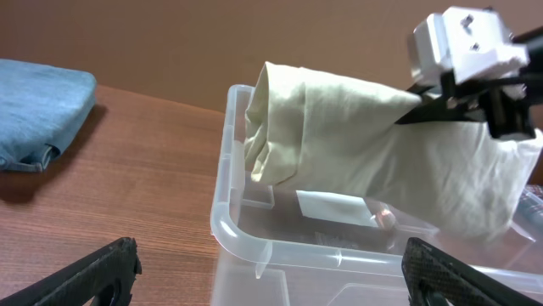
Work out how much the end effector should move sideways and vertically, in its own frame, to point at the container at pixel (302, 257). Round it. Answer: right: 2 cm; down: 5 cm
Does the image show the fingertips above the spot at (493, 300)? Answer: yes
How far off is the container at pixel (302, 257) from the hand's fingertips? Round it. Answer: 7 cm
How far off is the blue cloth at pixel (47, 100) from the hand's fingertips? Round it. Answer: 42 cm
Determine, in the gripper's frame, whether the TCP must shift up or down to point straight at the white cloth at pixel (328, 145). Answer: down
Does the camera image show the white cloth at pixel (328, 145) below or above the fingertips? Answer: above
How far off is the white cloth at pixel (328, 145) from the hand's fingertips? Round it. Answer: 19 cm
